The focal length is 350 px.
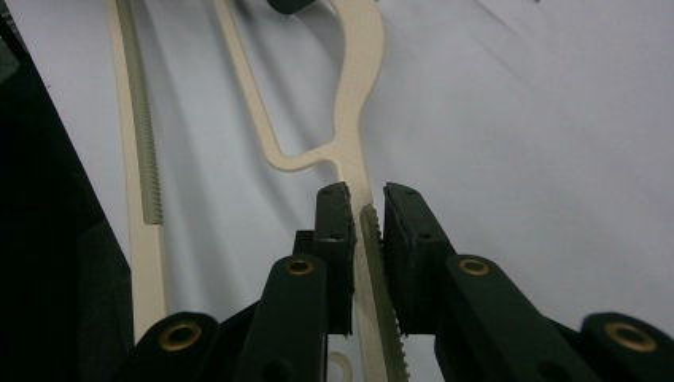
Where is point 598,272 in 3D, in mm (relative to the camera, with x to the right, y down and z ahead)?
(105, 33, 138)

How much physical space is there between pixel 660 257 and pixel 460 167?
3.39 inches

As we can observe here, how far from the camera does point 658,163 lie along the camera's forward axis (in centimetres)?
15.6

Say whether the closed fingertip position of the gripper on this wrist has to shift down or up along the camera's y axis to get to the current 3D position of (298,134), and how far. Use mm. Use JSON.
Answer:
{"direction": "up", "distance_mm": 33}

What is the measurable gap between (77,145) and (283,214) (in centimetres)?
10.6

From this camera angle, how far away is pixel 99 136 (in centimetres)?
16.5

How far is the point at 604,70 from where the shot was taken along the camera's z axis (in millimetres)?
176

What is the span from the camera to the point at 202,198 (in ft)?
0.498

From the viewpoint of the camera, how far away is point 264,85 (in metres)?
0.176

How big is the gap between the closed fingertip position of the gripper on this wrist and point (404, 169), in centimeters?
5.2

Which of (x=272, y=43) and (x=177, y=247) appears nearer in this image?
(x=177, y=247)

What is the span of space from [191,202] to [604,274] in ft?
0.570

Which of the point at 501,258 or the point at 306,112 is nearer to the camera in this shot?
the point at 501,258

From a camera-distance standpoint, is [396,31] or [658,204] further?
[396,31]

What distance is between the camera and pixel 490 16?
0.630 feet

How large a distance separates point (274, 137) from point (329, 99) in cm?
3.5

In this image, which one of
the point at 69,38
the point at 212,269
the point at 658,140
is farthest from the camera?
the point at 69,38

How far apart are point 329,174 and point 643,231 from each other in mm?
134

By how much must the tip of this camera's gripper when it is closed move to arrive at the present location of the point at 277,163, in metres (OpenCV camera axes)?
(-0.034, -0.018, 0.038)

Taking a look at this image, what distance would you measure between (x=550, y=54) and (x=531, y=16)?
0.091ft

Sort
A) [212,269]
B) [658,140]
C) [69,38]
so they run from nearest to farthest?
[212,269]
[658,140]
[69,38]

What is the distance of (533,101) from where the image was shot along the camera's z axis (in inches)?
6.70

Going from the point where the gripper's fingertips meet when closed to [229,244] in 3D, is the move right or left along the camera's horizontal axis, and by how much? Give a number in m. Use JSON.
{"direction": "left", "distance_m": 0.053}

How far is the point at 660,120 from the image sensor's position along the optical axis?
0.540 ft

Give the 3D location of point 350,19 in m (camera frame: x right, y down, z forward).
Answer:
(0.005, -0.060, 0.120)

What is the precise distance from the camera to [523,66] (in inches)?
7.03

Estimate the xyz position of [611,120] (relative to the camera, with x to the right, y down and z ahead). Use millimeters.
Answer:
(132, -34, 165)
